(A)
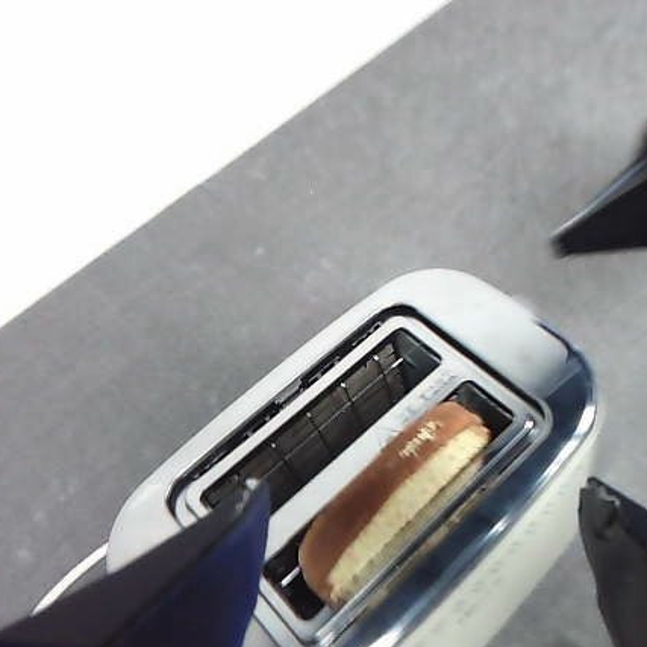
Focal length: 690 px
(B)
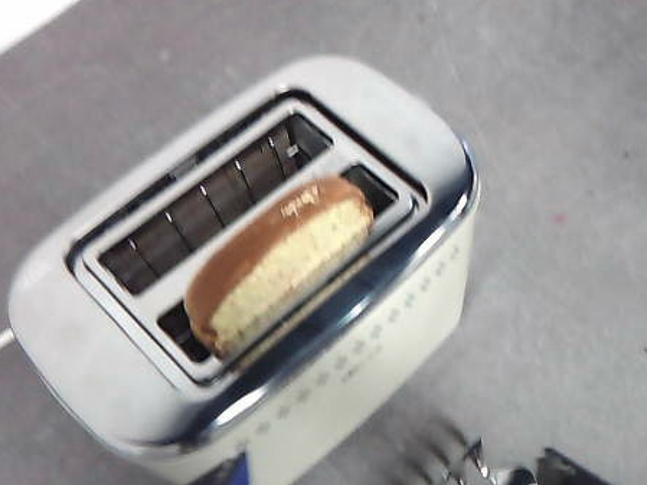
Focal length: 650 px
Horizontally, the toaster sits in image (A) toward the right.
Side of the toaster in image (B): left.
